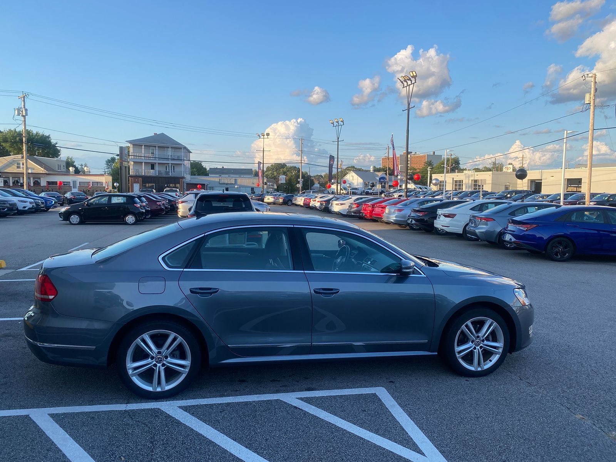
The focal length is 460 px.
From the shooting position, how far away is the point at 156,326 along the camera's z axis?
3947mm

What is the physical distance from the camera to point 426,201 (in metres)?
22.0

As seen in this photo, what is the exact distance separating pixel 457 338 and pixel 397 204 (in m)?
19.1

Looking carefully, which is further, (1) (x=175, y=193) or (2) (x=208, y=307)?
(1) (x=175, y=193)

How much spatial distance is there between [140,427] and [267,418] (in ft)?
3.20

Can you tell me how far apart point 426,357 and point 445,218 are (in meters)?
13.2

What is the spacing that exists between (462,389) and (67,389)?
142 inches

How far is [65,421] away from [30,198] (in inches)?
1281

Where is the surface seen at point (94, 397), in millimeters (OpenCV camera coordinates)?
(-1869, 1457, 4051)

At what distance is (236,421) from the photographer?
3648 millimetres

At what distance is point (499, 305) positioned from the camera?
459 centimetres

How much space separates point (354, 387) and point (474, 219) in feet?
39.8

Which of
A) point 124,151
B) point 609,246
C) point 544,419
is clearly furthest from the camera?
point 124,151

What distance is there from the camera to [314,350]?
167 inches

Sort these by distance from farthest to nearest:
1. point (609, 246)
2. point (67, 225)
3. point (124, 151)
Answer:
1. point (124, 151)
2. point (67, 225)
3. point (609, 246)

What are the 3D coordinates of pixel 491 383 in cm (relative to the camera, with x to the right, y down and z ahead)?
(177, 148, 446)

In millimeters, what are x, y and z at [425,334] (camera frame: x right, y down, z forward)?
(1132, 995, 4445)

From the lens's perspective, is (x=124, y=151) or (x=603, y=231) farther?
(x=124, y=151)

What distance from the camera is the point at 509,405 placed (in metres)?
4.01

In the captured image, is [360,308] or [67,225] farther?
[67,225]

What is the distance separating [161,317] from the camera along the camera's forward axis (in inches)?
157

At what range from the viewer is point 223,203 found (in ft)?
41.2

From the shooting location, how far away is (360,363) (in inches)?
196
